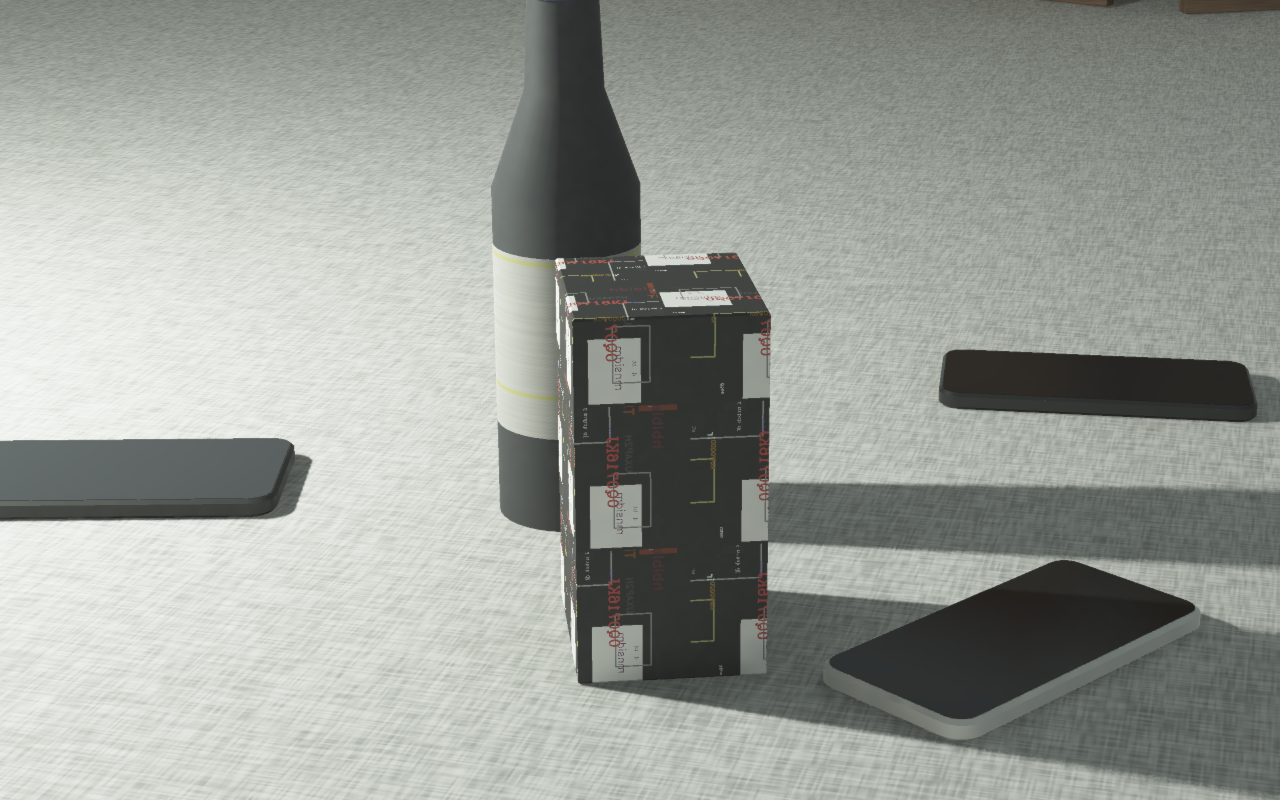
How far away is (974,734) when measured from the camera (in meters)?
0.761

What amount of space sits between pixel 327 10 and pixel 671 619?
1.480 meters

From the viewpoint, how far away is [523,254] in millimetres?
905

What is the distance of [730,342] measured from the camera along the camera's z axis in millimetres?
769

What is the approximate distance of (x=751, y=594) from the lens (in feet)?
2.625

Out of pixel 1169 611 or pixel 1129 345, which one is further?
pixel 1129 345

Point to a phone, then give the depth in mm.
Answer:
(1097, 385), 1085 mm

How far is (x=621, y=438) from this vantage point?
776mm

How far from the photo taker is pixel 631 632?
0.800 m

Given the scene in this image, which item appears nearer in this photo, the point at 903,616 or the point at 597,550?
the point at 597,550

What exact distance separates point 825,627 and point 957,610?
0.160ft

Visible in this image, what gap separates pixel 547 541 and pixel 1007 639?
0.667ft

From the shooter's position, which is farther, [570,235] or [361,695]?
[570,235]

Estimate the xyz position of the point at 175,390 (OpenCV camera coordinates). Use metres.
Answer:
(-0.225, -0.005, 1.112)

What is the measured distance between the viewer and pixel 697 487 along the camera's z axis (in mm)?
785

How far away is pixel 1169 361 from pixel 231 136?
2.583 feet

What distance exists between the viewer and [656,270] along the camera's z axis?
0.817 m

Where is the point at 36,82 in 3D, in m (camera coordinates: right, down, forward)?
(-0.486, -0.256, 1.850)
